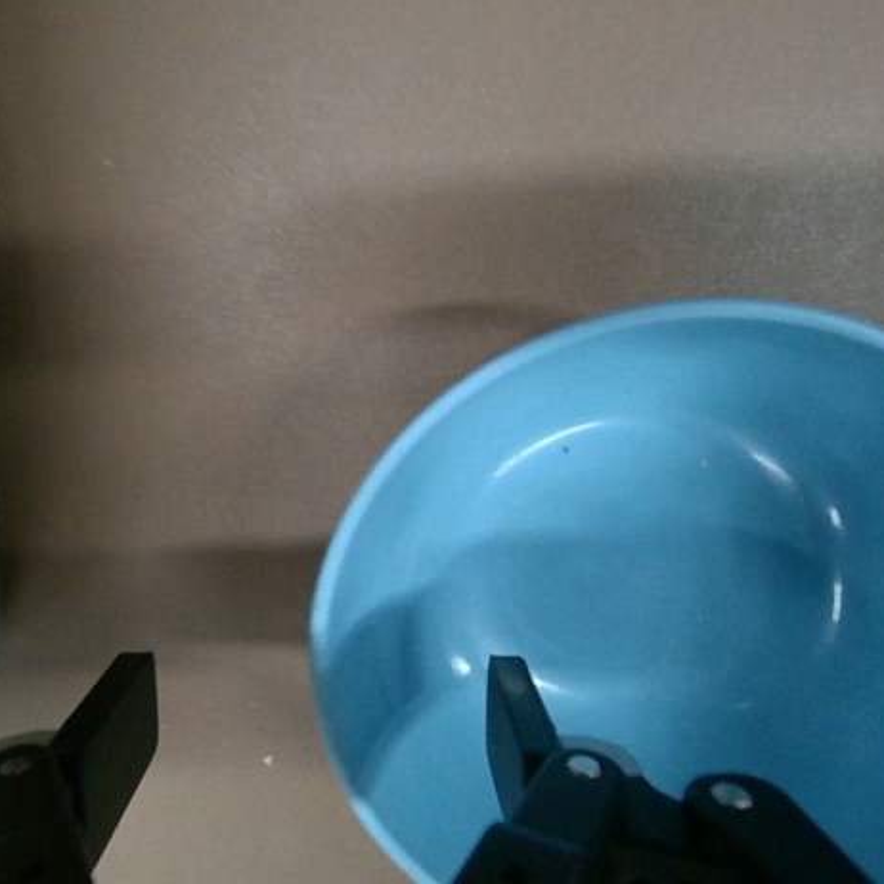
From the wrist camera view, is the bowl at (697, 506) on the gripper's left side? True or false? false
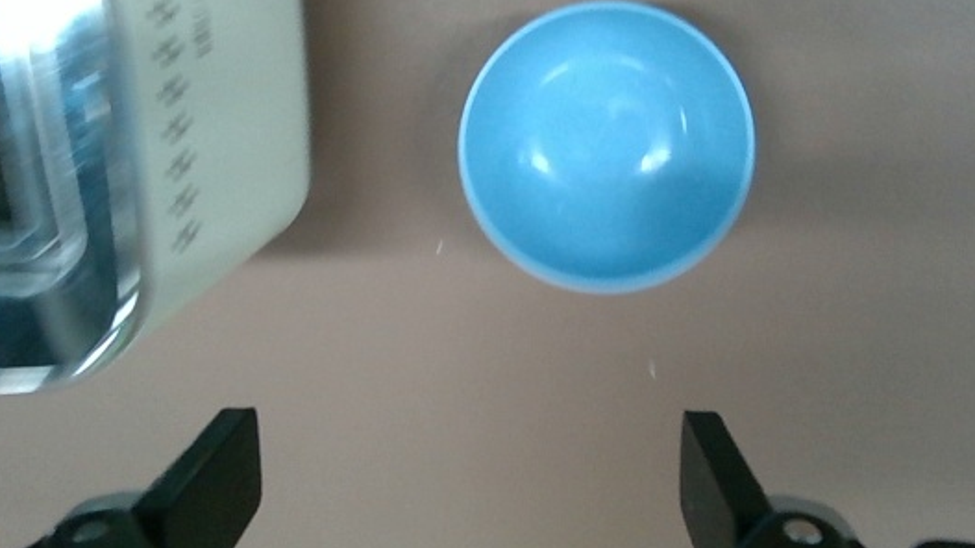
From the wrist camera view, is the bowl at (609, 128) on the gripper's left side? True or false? false
